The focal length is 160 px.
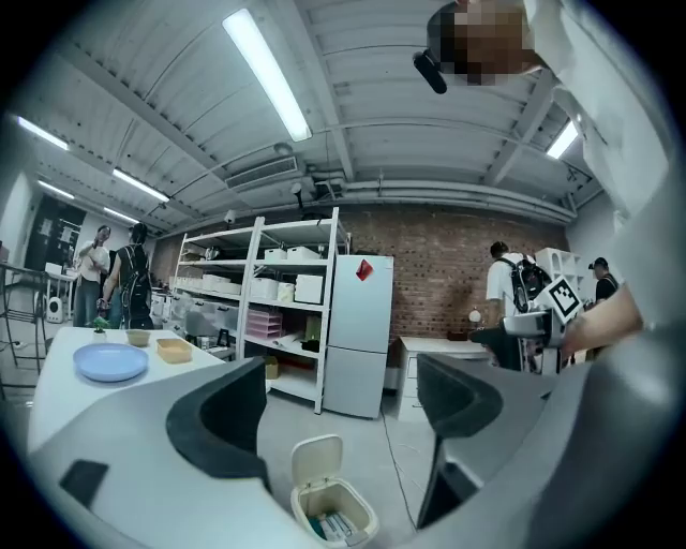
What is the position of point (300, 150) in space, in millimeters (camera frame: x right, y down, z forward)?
(-521, -1632, 1745)

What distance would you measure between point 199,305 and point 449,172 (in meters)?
3.795

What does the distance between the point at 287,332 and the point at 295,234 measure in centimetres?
119.8

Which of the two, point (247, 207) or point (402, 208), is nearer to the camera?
point (402, 208)

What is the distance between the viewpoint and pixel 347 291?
4.730ft

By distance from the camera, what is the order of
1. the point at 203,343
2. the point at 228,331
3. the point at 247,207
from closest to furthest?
the point at 203,343 → the point at 228,331 → the point at 247,207

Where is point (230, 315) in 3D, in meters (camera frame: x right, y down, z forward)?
(-1.276, 0.450, 1.643)

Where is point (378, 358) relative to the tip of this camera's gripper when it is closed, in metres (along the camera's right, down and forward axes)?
(0.314, 0.646, 1.170)

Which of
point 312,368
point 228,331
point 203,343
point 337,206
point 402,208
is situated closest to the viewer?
point 203,343

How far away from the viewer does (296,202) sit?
93.98 inches

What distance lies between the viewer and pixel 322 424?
1.115m

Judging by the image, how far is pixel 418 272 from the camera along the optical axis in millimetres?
1922

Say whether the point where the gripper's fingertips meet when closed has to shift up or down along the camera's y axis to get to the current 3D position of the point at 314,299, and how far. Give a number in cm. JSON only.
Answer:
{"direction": "down", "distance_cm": 15.8}

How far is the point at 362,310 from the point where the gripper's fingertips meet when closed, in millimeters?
1308

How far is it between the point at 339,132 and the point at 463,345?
246.7 centimetres

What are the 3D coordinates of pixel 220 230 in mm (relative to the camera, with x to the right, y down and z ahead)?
(-2615, -1020, 2960)

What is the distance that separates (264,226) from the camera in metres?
1.785

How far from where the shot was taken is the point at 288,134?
1.503m

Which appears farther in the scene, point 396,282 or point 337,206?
point 337,206

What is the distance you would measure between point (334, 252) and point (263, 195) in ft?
5.652

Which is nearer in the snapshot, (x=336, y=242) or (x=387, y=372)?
(x=336, y=242)

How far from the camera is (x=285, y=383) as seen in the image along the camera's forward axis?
145.6 centimetres

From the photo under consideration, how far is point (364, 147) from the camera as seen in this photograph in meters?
1.672

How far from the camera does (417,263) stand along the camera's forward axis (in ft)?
6.375

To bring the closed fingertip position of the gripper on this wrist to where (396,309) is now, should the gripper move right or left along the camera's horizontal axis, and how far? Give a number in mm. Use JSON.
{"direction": "right", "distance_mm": 666}

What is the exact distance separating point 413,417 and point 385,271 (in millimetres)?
1405

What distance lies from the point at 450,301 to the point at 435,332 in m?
0.426
